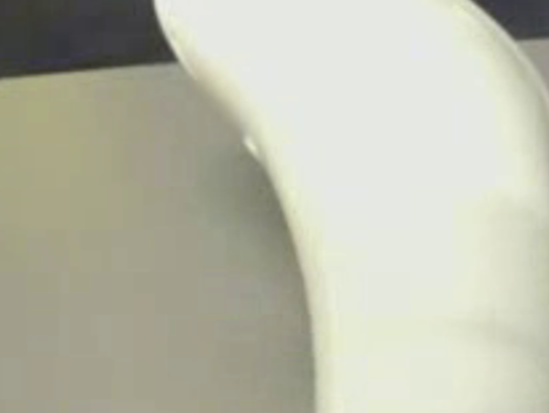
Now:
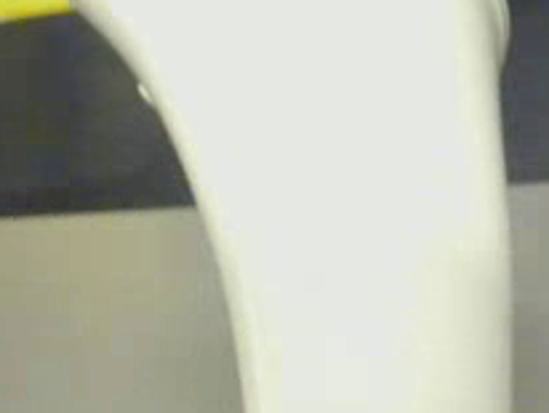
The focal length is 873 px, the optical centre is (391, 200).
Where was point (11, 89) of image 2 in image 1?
out of view
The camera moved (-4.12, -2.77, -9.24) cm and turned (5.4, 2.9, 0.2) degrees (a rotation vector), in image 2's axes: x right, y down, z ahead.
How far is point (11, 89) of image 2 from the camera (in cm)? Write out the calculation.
Match in image 1: out of view, so can't triangulate
Depth by eye ≈ 58.6 cm
